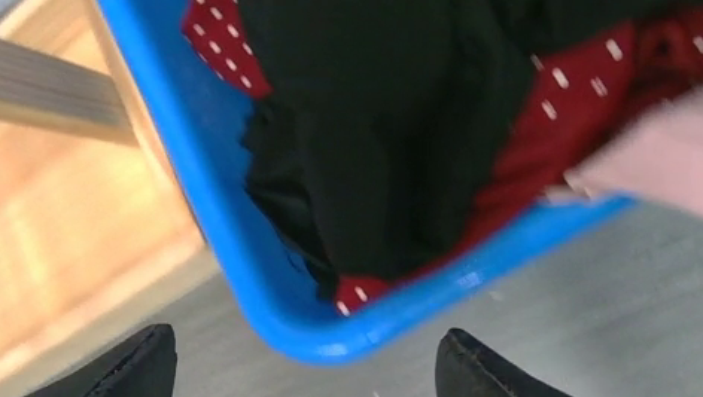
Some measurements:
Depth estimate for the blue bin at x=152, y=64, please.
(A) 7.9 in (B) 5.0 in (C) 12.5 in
(C)
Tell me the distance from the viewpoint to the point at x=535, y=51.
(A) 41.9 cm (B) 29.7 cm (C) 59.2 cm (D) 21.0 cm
(D)
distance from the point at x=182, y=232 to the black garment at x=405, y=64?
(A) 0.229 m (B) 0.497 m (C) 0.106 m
(A)
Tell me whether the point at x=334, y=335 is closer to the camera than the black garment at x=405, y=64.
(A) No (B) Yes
(A)
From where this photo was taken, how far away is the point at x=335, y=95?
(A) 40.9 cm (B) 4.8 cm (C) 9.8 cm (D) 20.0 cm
(D)
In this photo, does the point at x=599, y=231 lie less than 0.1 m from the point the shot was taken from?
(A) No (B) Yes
(A)
